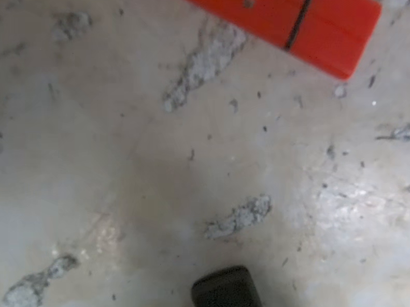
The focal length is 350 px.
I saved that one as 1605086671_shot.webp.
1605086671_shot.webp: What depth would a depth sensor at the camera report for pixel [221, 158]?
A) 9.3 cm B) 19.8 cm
A
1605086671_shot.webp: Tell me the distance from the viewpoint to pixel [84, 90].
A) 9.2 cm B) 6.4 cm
A
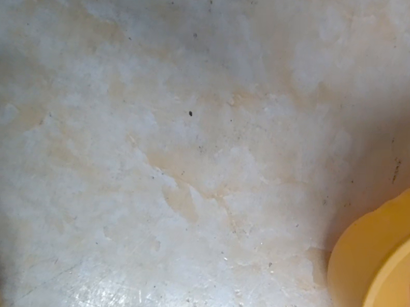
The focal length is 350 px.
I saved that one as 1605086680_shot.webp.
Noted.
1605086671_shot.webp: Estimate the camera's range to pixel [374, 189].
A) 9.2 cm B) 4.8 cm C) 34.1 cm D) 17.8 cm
A
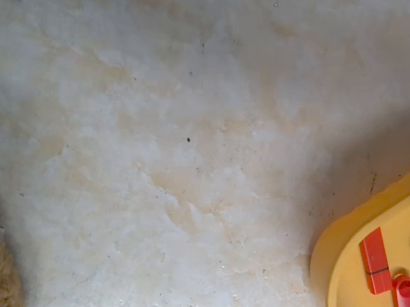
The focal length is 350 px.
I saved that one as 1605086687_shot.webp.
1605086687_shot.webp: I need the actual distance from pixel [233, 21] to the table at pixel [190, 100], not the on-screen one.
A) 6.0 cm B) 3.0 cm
A
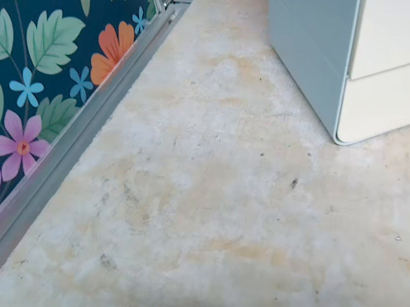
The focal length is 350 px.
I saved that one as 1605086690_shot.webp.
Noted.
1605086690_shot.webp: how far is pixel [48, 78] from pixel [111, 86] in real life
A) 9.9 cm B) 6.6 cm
B
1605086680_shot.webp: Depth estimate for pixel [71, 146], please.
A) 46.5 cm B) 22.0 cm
B
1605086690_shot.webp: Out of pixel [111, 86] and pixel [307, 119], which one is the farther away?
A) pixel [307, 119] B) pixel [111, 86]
B
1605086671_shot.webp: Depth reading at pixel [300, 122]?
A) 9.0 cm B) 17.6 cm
A
